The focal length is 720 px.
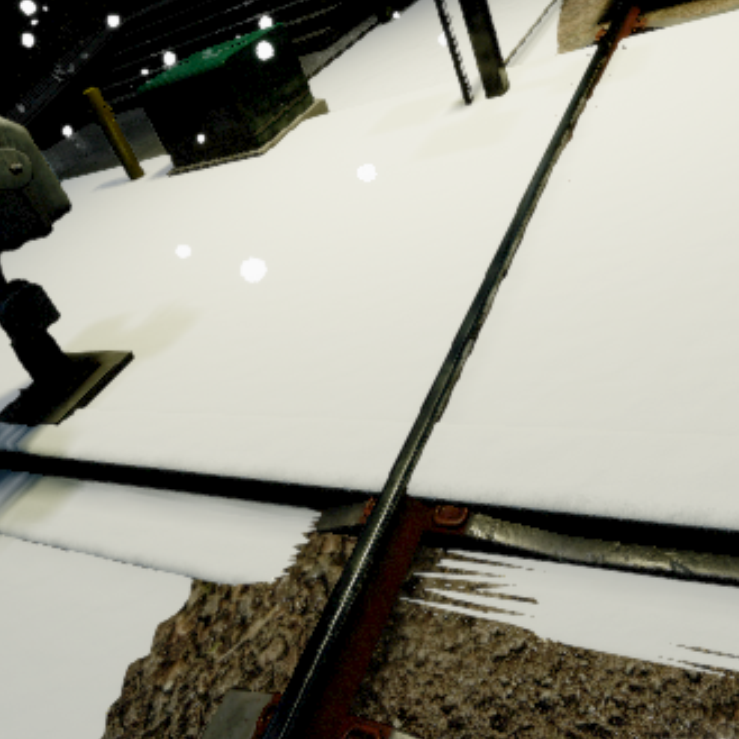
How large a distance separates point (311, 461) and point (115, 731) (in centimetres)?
123

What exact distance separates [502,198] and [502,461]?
2370 mm

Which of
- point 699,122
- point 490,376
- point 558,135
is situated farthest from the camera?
point 558,135

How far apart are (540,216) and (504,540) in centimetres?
224

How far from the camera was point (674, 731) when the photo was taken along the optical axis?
2034mm

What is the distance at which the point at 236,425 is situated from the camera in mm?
3521

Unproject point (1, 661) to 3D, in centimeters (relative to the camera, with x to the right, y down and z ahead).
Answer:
(-166, 130, 326)

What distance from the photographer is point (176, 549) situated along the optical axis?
3.32 m

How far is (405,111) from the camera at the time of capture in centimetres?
701

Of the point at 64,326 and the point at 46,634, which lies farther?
the point at 64,326

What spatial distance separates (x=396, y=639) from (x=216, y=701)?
677 millimetres

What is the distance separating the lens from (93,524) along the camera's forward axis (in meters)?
3.69

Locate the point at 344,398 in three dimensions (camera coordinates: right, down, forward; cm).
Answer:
(-12, 13, 345)

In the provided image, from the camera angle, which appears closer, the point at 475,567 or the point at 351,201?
the point at 475,567

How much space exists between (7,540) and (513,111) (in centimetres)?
482

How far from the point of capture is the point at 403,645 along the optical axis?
2511 millimetres

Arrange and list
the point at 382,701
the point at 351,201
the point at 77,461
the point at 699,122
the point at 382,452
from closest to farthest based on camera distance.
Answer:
the point at 382,701 < the point at 382,452 < the point at 77,461 < the point at 699,122 < the point at 351,201

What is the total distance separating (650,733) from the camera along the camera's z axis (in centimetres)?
205

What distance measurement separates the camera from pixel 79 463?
156 inches

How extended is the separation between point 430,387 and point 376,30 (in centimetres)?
1080

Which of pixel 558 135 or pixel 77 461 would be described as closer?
pixel 77 461

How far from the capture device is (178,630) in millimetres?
3014

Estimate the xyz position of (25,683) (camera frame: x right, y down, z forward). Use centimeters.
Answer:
(-147, 132, 310)
